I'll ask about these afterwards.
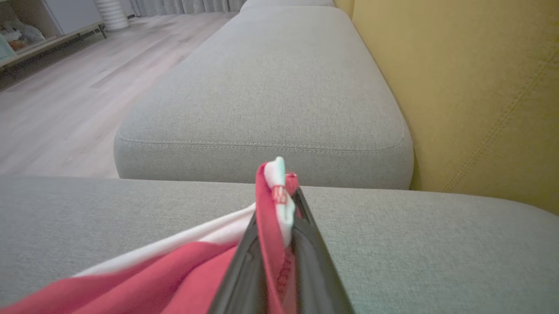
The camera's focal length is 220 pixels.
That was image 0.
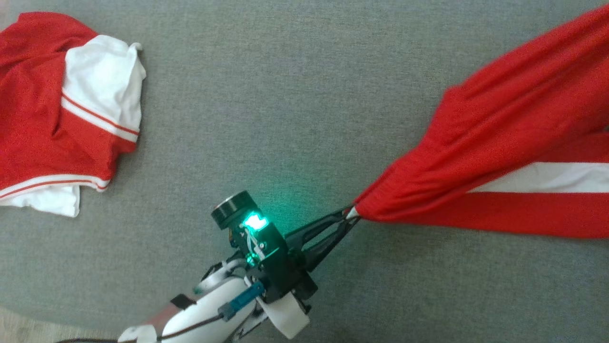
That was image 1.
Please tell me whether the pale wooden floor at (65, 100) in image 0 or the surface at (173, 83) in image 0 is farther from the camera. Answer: the pale wooden floor at (65, 100) in image 0
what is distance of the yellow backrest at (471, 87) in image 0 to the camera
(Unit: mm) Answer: 273 millimetres
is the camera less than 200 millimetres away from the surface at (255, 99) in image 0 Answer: no
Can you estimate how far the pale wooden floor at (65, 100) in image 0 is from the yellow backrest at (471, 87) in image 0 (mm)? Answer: 1839 millimetres
